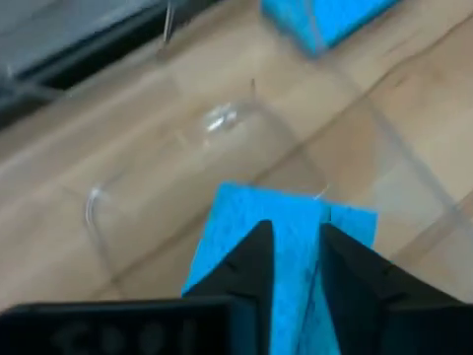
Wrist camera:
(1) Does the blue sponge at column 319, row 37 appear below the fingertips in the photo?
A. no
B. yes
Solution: A.
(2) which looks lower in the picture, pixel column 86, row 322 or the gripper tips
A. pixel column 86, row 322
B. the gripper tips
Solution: A.
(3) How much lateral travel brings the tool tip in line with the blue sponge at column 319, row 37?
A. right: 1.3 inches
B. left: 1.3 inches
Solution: A.
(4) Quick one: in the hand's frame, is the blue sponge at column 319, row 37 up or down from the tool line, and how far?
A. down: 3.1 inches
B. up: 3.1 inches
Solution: B.
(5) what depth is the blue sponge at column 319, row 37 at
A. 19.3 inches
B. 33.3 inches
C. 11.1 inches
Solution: C.
